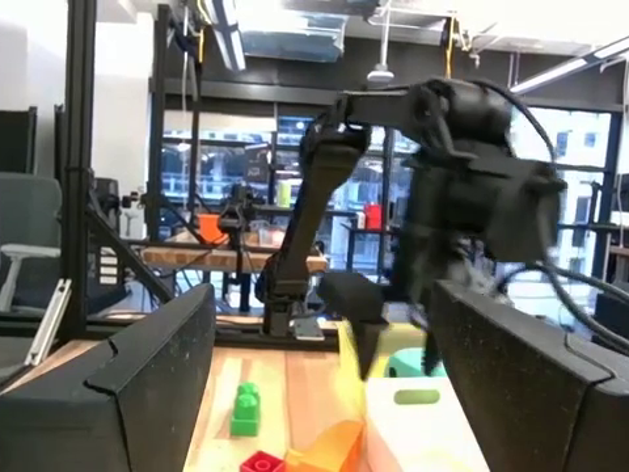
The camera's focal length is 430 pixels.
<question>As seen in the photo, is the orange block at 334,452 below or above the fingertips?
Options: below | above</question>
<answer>below</answer>
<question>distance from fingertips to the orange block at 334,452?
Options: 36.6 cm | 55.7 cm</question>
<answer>36.6 cm</answer>
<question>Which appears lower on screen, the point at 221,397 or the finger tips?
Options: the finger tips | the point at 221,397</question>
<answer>the point at 221,397</answer>
